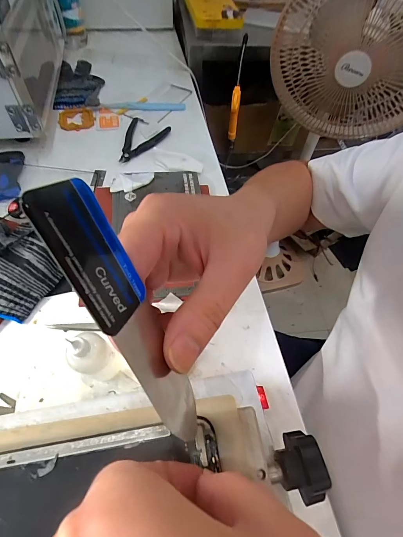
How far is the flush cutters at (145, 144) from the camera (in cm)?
51.0
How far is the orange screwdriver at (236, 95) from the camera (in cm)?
71.2
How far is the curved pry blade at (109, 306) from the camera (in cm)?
12.0
